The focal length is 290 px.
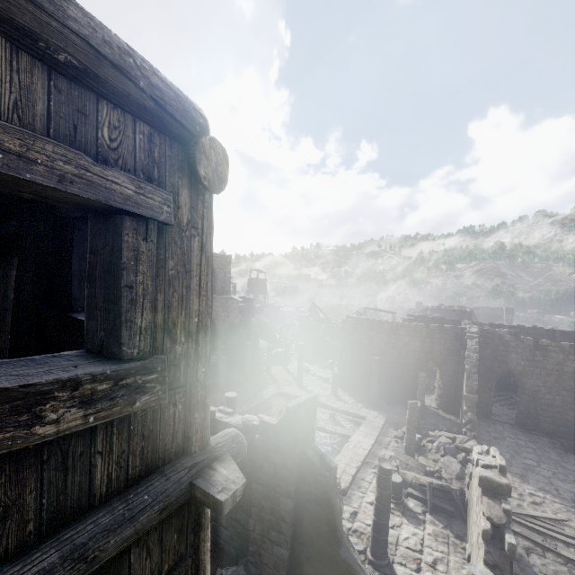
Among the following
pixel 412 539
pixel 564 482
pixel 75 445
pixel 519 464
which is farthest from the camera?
pixel 519 464

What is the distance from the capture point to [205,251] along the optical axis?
7.84 ft

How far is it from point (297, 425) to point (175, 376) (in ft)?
21.9

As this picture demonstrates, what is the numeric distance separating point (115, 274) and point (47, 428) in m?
0.86

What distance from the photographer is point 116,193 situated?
5.38ft

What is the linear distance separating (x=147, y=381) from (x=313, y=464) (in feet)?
25.0

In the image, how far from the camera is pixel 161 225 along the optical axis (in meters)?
2.03

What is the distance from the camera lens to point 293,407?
8055 millimetres

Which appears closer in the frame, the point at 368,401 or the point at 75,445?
the point at 75,445

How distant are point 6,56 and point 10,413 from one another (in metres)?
1.63

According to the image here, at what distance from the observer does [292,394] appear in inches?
938

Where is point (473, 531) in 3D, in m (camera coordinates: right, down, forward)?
(6.14, 8.07, 9.51)

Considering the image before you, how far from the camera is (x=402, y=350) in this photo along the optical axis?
2530 cm

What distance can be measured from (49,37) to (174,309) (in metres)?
1.60

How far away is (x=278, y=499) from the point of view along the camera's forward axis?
8.16m

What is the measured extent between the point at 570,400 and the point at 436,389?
8390 millimetres

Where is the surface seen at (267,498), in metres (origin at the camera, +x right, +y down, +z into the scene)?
(-0.59, 6.10, 8.33)

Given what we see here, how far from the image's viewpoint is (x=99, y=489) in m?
1.75

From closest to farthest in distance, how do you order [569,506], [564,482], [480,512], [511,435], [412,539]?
1. [480,512]
2. [412,539]
3. [569,506]
4. [564,482]
5. [511,435]

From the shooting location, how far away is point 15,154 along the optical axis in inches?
49.3

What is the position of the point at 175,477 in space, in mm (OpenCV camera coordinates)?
(-822, 1397, 2113)

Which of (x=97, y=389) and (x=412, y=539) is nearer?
(x=97, y=389)

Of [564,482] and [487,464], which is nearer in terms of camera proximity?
[487,464]
